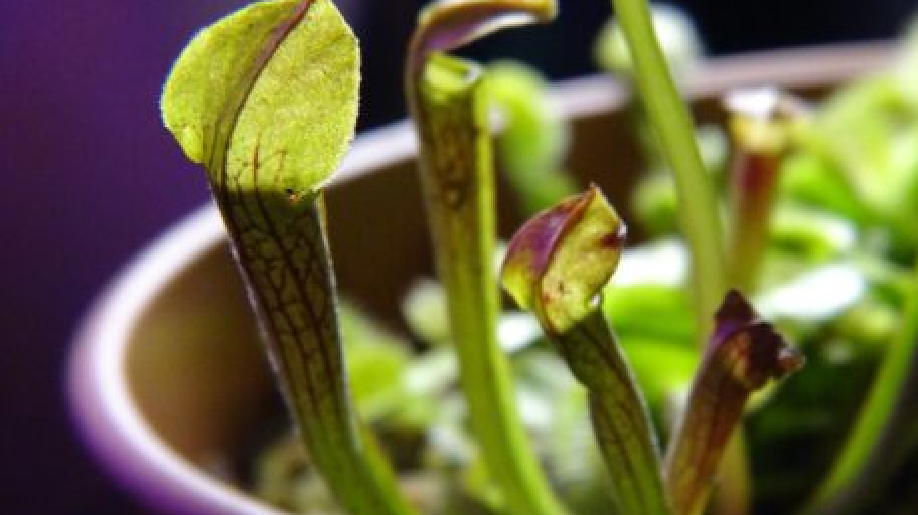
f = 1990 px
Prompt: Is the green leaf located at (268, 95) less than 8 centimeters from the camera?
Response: no

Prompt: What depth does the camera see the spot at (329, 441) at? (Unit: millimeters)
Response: approximately 227 millimeters

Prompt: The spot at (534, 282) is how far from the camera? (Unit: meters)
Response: approximately 0.20 meters

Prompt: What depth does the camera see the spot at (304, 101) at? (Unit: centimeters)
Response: approximately 19 centimeters

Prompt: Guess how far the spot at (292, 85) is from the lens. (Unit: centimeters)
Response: approximately 19 centimeters

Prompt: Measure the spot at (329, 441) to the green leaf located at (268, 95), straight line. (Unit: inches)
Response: approximately 2 inches

